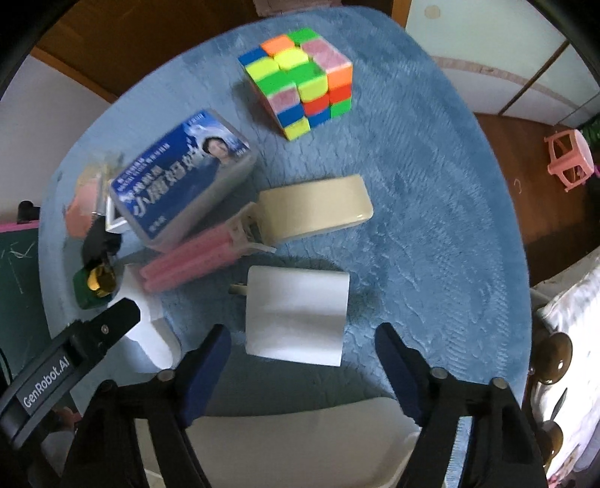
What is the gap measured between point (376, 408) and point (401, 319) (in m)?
0.061

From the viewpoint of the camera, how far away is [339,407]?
5.49 inches

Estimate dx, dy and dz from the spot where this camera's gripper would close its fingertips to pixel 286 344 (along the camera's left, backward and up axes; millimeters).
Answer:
(10, 11, -6)

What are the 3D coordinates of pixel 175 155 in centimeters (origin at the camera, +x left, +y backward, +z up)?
(7.5, -10.9, 6.4)

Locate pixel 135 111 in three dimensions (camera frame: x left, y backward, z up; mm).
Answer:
(195, -170, 179)

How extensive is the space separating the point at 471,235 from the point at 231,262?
0.164 meters

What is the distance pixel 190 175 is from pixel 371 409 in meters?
0.180

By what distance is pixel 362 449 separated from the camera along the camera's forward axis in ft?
0.279

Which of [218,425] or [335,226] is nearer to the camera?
[335,226]

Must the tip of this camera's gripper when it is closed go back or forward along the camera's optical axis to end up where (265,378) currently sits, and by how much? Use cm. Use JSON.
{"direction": "forward", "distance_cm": 2.0}

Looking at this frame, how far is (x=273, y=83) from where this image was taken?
0.314 ft

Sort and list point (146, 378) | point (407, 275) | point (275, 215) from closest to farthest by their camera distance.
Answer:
point (275, 215) → point (407, 275) → point (146, 378)

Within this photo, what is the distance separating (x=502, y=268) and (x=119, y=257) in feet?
1.064

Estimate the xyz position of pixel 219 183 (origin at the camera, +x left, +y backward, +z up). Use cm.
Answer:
(4.8, -11.9, 4.6)

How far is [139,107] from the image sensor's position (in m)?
0.169

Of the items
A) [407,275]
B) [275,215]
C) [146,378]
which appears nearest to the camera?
[275,215]

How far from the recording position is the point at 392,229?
138 millimetres

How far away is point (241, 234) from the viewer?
5.12 inches

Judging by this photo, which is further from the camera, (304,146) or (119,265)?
(119,265)

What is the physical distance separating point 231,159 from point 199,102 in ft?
0.357

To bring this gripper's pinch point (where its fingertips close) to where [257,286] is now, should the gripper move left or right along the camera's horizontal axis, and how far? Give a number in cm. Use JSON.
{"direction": "left", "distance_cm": 2.5}

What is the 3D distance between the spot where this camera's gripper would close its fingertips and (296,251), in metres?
0.048

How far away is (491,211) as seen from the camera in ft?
0.414

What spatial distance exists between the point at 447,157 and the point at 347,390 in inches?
7.11

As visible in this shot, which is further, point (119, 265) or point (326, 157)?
point (119, 265)

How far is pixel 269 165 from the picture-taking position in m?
0.148

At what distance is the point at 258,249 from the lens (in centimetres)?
13.2
